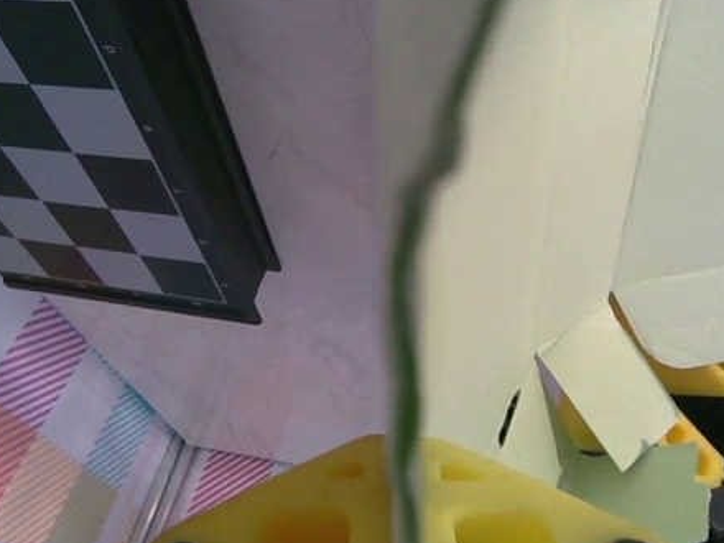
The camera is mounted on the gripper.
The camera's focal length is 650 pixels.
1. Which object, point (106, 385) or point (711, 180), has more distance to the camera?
point (106, 385)
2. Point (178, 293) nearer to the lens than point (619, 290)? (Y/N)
N
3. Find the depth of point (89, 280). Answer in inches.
approx. 15.9 inches
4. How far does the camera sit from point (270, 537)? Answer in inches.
approx. 2.9 inches
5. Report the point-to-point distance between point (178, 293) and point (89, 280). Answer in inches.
approx. 2.4 inches
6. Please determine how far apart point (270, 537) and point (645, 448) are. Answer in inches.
approx. 6.6 inches
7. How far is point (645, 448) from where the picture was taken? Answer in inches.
approx. 8.0 inches
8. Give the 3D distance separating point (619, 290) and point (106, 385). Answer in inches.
approx. 23.2 inches
